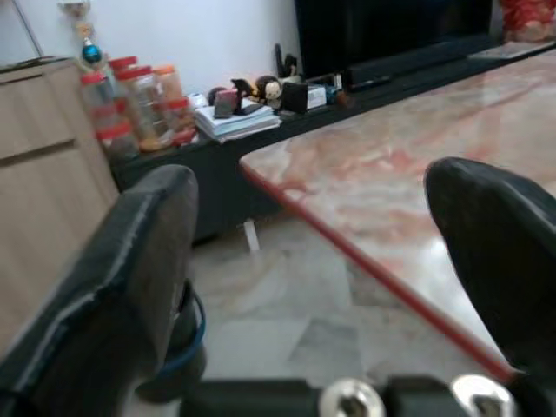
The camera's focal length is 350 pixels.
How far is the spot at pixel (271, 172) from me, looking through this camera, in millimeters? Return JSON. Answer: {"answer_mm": 406}
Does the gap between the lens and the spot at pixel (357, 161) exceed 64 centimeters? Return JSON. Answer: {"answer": false}
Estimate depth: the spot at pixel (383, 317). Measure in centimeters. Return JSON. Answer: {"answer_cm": 104.1}
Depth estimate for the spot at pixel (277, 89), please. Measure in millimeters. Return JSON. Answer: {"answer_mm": 1363}
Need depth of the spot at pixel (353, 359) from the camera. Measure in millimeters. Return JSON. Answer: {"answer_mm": 941}
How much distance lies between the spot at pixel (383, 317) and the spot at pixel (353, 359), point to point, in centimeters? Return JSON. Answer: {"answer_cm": 17.0}
